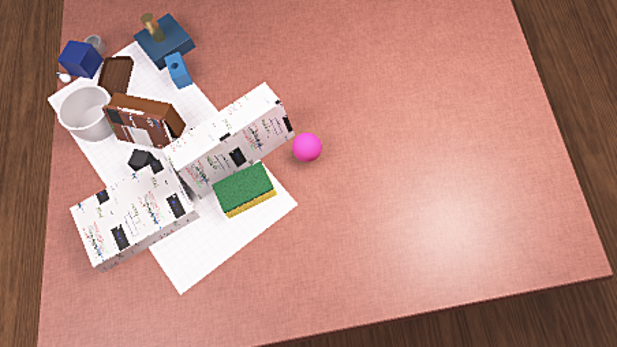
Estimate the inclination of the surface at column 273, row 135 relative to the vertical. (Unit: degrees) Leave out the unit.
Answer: 0
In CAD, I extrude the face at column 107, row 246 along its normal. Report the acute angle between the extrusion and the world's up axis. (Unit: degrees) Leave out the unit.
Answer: 0
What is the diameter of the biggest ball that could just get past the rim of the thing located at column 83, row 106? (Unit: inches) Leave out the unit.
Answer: 3.9
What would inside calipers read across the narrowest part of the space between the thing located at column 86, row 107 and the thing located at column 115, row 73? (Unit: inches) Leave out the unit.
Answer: 0.4
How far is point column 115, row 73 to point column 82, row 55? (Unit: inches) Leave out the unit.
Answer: 2.9
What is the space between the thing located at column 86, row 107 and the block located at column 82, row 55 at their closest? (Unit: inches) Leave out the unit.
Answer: 2.6
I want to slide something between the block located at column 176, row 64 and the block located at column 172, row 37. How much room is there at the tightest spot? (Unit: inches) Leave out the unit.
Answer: 0.4
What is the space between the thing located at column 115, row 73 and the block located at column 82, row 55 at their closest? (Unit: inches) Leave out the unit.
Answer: 0.5
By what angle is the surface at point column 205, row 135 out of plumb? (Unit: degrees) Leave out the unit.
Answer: 90
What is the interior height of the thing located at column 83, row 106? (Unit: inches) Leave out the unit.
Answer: 2.3
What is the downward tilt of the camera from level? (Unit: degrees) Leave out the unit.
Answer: 60
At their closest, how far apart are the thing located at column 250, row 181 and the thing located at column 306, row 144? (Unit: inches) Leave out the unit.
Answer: 2.5
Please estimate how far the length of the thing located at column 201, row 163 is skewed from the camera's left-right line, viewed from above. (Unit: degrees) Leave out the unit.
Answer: 34
